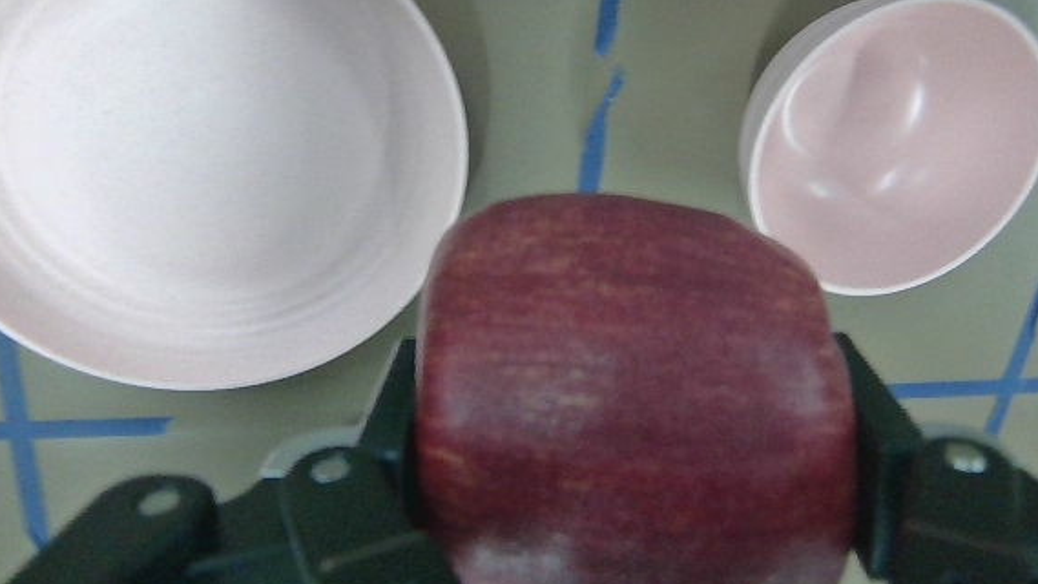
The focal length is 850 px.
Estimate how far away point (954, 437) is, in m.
0.108
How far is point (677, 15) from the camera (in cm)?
33.7
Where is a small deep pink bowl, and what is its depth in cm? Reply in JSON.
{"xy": [896, 134], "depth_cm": 37.1}
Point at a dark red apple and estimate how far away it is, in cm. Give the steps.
Pixel: (637, 409)
Endpoints: (418, 402), (851, 402)
Apparent size = 851 - 418 = 433 px
Actual size ≈ 6.1 cm
Depth = focal length · actual size / apparent size = 850 · 6.1 / 433 = 12.0 cm
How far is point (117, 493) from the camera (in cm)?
10.1
